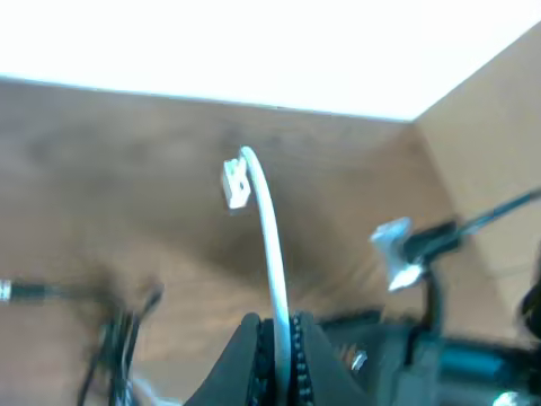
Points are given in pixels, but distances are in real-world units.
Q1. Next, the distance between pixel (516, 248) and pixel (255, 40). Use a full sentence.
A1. A string stretched from pixel (516, 248) to pixel (255, 40) would measure 66.4 centimeters.

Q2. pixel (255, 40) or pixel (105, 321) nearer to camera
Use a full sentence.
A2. Pixel (255, 40) and pixel (105, 321) differ in depth, and the closer of them is pixel (105, 321).

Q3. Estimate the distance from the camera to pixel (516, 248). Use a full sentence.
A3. The distance from the camera to pixel (516, 248) is 74.1 centimeters.

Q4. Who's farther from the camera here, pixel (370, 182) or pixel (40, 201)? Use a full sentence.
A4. Between pixel (40, 201) and pixel (370, 182), the one that lies farther from the camera is pixel (370, 182).

